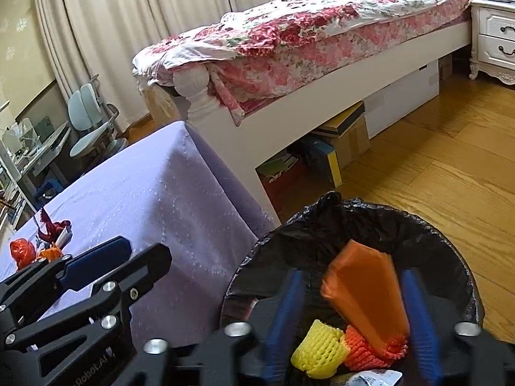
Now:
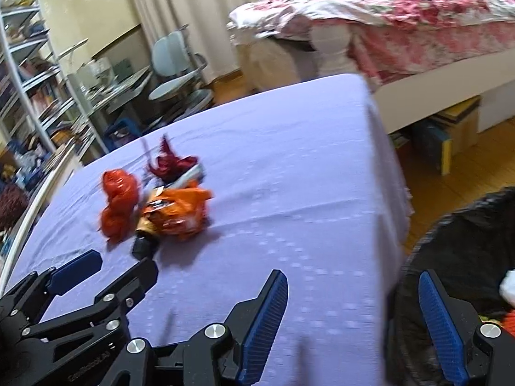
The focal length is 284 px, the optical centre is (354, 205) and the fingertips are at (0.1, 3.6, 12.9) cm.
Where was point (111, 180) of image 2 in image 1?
[15, 248]
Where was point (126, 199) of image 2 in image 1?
[26, 262]
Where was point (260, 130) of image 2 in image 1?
[106, 190]
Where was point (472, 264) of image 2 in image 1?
[306, 276]
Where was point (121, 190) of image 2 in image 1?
[22, 255]
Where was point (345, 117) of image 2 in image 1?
[151, 168]
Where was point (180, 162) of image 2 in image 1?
[58, 226]
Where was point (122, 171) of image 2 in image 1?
[22, 240]
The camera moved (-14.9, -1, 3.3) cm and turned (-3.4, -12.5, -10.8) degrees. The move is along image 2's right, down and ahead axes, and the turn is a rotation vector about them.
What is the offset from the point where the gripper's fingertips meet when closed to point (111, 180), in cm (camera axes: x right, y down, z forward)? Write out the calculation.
In image 1: (15, 248)
Lens distortion: too large to triangulate
Estimated depth: about 20.5 cm
Right of the camera: about -24.3 cm
Down from the camera: about -2.6 cm
From the fingertips = (right, down, depth) - fingertips = (-24.3, -2.6, 20.5) - (0.1, 3.6, 12.9) = (-24.4, -6.2, 7.6) cm
Between the fingers? no
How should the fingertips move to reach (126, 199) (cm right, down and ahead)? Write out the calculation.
In image 1: (26, 262)
Lens distortion: too large to triangulate
Estimated depth: about 21.3 cm
Right of the camera: about -22.5 cm
Down from the camera: about -0.6 cm
From the fingertips = (right, down, depth) - fingertips = (-22.5, -0.6, 21.3) - (0.1, 3.6, 12.9) = (-22.6, -4.2, 8.4) cm
Between the fingers? no
